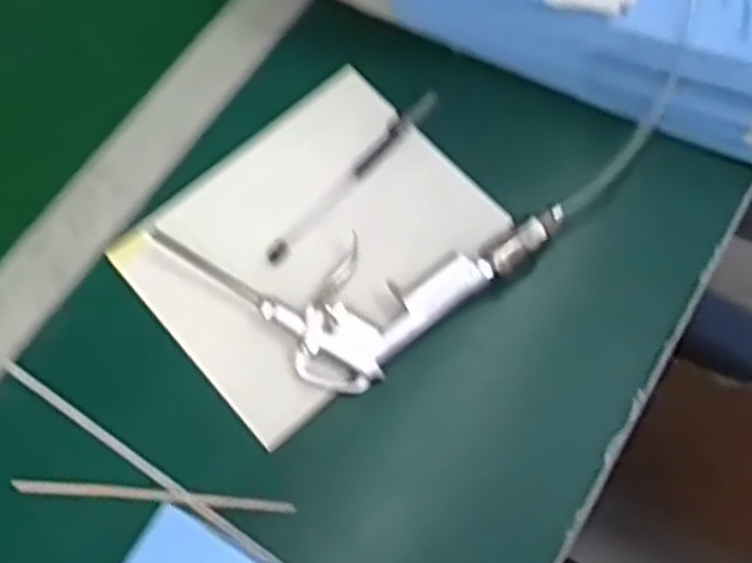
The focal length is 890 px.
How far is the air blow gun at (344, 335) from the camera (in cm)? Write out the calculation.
Opposite edges: (148, 238), (565, 215)
Real size across the line of sight ≈ 23.0 cm
Size in pixels = √((565 - 148)² + (238 - 215)²) = 418 px
Depth = focal length × real size / size in pixels = 890 × 23.0 / 418 = 49.0 cm
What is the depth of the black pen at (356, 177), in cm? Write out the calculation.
Opposite edges: (435, 92), (267, 260)
Real size across the line of sight ≈ 14.1 cm
Size in pixels = √((435 - 267)² + (260 - 92)²) = 238 px
Depth = focal length × real size / size in pixels = 890 × 14.1 / 238 = 52.7 cm
